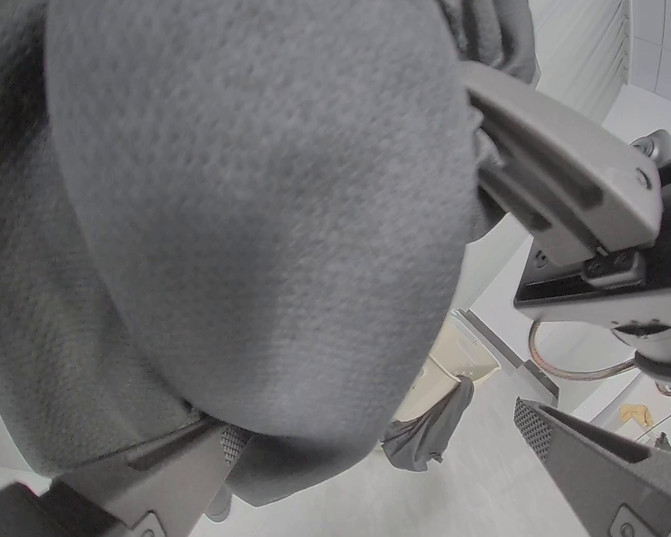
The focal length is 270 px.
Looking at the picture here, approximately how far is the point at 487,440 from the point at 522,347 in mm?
1308

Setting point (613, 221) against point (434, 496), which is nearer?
point (613, 221)

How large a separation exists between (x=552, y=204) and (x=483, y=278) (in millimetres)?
2220

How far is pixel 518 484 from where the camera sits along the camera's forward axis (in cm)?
72.5

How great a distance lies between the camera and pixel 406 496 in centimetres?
56.3

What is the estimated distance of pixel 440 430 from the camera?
1.709 ft

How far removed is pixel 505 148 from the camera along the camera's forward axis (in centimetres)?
5.8

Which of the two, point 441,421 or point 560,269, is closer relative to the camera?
point 560,269

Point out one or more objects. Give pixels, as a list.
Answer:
- cloth (247,162)

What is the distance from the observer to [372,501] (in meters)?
0.520

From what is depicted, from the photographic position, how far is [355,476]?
570 mm

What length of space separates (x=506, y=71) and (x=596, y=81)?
2.341 meters

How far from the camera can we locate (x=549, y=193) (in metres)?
0.060

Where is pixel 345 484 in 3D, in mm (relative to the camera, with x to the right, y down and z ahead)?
(5, 517, 541)

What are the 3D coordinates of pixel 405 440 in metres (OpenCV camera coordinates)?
(0.155, 0.411, 0.558)

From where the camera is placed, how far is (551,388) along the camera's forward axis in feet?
5.898

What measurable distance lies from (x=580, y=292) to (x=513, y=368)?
7.921 ft

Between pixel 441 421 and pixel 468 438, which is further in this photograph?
pixel 468 438
